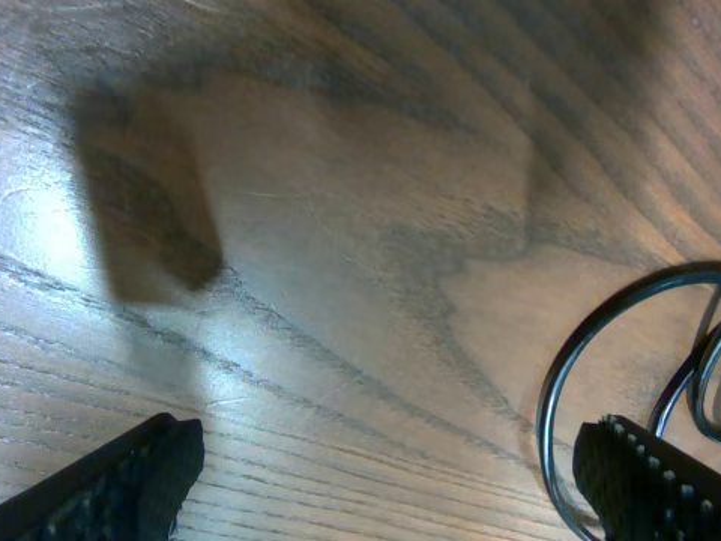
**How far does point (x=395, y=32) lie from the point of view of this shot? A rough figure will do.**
The range from the camera to point (x=395, y=32) is 4 inches.

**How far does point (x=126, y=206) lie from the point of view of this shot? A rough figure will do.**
The range from the camera to point (x=126, y=206) is 4 inches.

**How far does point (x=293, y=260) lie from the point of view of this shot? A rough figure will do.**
The range from the camera to point (x=293, y=260) is 5 inches.

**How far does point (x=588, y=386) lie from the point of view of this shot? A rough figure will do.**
The range from the camera to point (x=588, y=386) is 6 inches.

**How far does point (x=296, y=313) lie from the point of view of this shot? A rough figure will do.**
The range from the camera to point (x=296, y=313) is 5 inches.

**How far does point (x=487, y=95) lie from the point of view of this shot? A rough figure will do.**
The range from the camera to point (x=487, y=95) is 4 inches.

